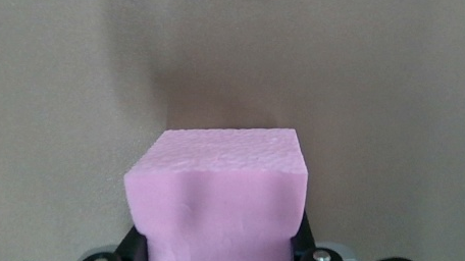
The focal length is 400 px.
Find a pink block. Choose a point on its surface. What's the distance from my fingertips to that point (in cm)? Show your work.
Where the fingertips would meet: at (224, 221), depth ~ 16.4 cm
Pink block: at (214, 194), depth ~ 12.2 cm
Ahead = object depth - fingertip depth = 12.2 - 16.4 = -4.2 cm
Right of the fingertips ~ 0.0 cm
Down from the fingertips ~ -2.4 cm
Distance = sqrt(ahead**2 + right**2 + down**2) = sqrt((-4.2)**2 + 0.0**2 + (-2.4)**2) = 4.8 cm
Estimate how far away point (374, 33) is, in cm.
18.0
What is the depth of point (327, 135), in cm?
19.0
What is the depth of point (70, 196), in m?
0.187
